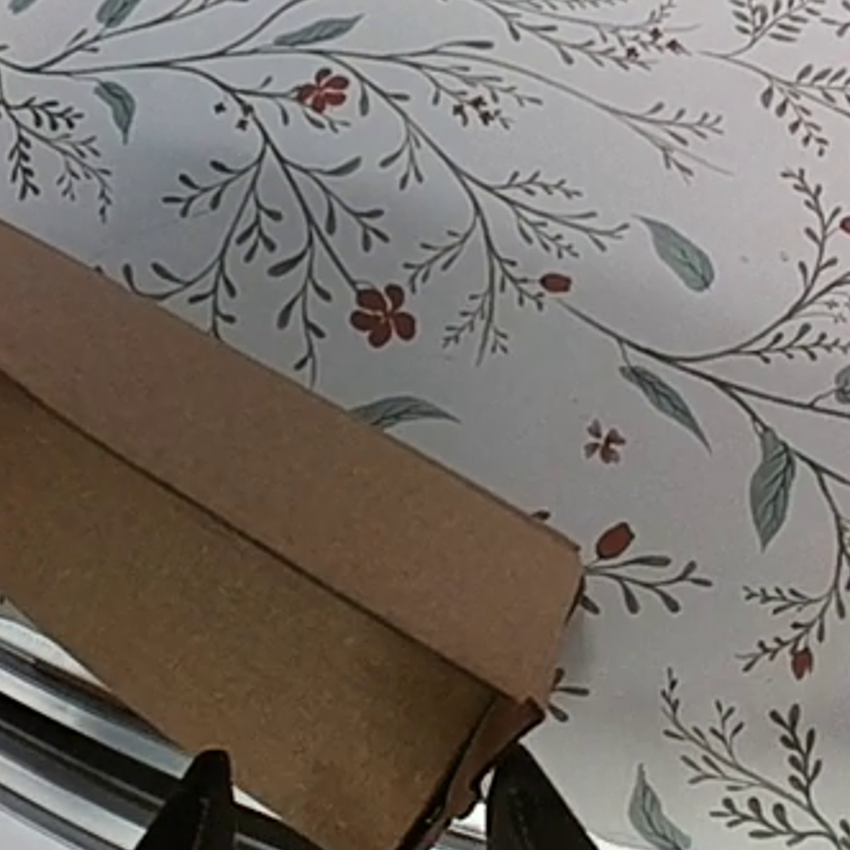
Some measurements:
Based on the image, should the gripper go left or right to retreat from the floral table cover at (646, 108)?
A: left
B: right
A: left
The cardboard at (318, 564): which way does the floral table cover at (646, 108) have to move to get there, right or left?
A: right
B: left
B: left
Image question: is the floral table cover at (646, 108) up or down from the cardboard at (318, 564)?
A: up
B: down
A: up
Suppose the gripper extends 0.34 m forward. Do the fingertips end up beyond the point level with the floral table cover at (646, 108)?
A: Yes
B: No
A: Yes
